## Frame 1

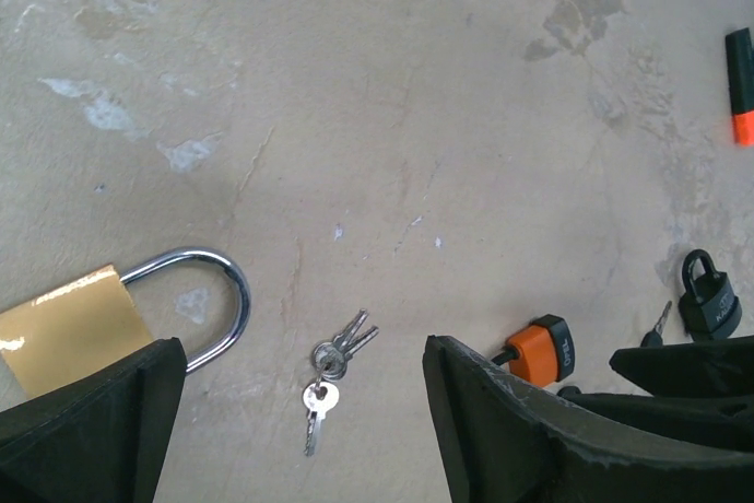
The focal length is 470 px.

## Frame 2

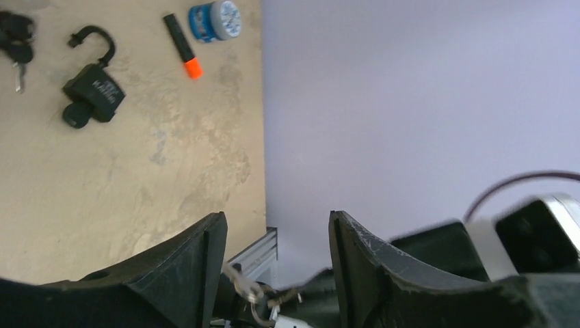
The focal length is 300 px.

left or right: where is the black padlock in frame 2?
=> left
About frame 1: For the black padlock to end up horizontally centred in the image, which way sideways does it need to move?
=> left
